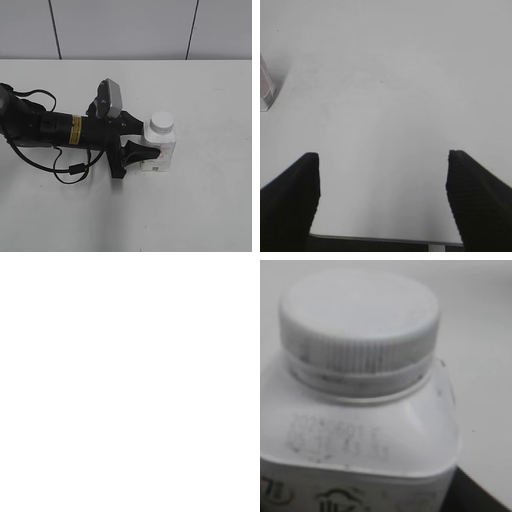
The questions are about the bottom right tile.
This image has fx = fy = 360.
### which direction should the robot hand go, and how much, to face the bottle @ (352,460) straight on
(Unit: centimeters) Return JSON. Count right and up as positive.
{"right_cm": 0.0, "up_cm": 3.2}

